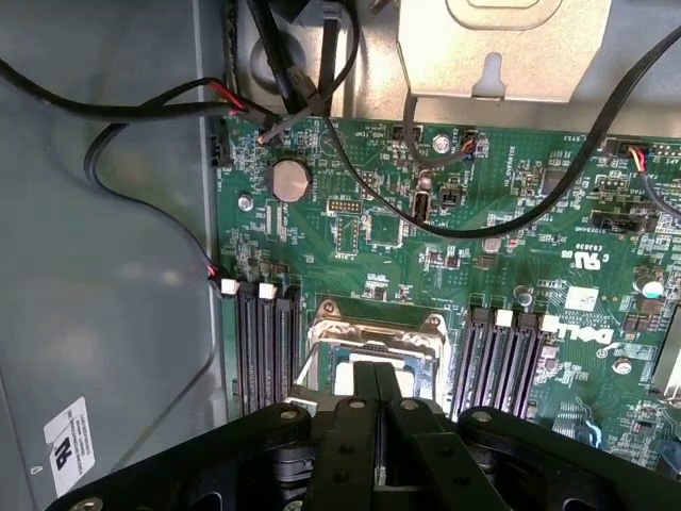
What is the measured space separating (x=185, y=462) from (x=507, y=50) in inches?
4.62

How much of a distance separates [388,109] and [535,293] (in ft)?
0.372

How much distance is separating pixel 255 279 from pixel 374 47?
131 millimetres

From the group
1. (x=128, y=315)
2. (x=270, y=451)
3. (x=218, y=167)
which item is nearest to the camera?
(x=270, y=451)

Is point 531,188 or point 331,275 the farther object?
point 331,275

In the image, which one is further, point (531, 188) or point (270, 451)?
point (531, 188)

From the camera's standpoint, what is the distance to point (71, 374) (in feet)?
0.453

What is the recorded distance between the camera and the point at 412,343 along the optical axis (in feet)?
0.709

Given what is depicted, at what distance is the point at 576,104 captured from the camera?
184 millimetres

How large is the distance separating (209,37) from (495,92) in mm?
147

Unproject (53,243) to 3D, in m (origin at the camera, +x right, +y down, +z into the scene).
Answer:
(-0.087, -0.005, 0.125)

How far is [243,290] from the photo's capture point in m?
0.212

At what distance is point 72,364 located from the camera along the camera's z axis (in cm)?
13.8

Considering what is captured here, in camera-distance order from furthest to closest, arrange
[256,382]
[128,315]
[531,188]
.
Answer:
[256,382] → [531,188] → [128,315]

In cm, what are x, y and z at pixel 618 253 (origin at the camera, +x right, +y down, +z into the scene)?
(12.6, -0.3, 18.8)

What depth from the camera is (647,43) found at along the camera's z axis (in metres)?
0.173

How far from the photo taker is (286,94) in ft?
0.649

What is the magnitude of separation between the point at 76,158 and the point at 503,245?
0.574 feet

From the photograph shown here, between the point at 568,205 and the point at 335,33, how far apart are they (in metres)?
0.133

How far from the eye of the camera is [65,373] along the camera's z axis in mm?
135

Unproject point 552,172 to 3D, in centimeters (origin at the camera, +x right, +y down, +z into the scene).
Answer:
(9.4, -3.8, 18.3)

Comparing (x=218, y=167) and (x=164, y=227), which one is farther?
(x=218, y=167)

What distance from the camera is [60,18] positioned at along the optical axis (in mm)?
119
